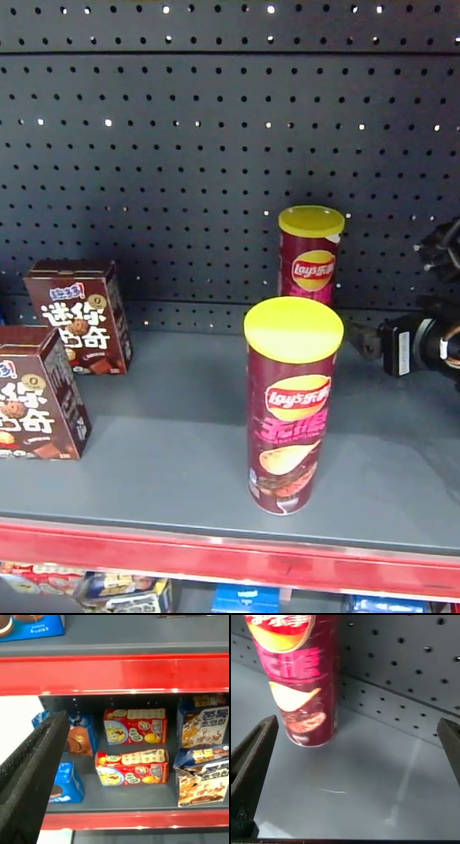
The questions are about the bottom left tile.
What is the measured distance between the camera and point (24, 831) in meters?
0.088

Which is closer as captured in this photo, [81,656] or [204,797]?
[81,656]

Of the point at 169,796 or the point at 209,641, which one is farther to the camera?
the point at 169,796

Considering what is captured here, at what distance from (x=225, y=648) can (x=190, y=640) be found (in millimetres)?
39

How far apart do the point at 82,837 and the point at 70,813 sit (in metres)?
0.313

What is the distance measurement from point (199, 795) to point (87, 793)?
0.837 ft

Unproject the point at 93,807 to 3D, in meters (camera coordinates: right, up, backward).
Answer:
(-0.045, -0.175, -0.623)

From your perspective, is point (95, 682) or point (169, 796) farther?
point (169, 796)

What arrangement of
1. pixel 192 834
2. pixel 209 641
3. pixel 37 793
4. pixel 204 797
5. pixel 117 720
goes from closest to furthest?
pixel 37 793, pixel 209 641, pixel 204 797, pixel 117 720, pixel 192 834

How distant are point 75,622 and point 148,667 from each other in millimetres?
106

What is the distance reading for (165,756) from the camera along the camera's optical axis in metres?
0.594

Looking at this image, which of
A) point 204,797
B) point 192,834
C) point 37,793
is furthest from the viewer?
point 192,834

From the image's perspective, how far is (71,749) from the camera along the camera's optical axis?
0.706 metres

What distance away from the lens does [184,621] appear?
313 millimetres

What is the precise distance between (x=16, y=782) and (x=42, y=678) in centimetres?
23.8

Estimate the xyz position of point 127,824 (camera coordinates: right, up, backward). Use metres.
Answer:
(0.031, -0.219, -0.628)

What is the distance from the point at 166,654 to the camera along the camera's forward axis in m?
0.286

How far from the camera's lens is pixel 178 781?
0.522 m

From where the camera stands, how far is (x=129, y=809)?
608 mm

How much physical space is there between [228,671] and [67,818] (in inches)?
19.41

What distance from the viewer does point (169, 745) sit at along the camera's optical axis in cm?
69.1

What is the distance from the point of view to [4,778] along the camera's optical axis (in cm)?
9.3

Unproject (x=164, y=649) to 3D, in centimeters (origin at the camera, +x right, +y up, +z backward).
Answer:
(5.3, 8.5, -28.6)
